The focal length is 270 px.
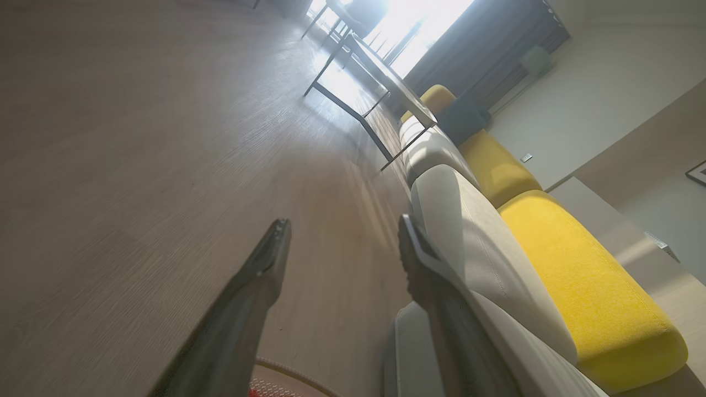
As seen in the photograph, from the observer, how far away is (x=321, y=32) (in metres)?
3.156

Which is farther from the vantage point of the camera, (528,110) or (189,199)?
(528,110)

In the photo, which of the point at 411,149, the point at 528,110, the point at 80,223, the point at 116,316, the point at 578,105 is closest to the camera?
the point at 116,316

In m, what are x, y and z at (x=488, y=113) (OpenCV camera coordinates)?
(1.774, -0.974, 3.455)

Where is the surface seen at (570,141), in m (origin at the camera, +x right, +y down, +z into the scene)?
(1.847, -0.404, 2.229)

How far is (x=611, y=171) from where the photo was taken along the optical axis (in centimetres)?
200.5

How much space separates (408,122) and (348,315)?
2327mm

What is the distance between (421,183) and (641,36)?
2.727m

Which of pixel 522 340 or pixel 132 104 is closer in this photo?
pixel 522 340

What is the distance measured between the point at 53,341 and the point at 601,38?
4417mm

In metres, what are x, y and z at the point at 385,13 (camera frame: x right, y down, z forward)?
(0.381, -1.943, 2.951)

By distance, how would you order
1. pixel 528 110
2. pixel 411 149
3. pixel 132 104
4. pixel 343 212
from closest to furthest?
pixel 132 104 < pixel 343 212 < pixel 411 149 < pixel 528 110

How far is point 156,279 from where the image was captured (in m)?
0.532

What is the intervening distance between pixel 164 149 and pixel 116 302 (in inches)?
17.25

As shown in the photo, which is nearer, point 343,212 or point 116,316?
point 116,316

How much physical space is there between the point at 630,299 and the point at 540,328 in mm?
558

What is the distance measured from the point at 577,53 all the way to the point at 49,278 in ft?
14.297

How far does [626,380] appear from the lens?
3.407 feet

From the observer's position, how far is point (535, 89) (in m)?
3.146

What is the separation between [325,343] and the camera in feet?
2.265

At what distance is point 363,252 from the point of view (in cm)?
106.6

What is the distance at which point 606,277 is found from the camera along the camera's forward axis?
1163mm

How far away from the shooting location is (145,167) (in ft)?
2.219
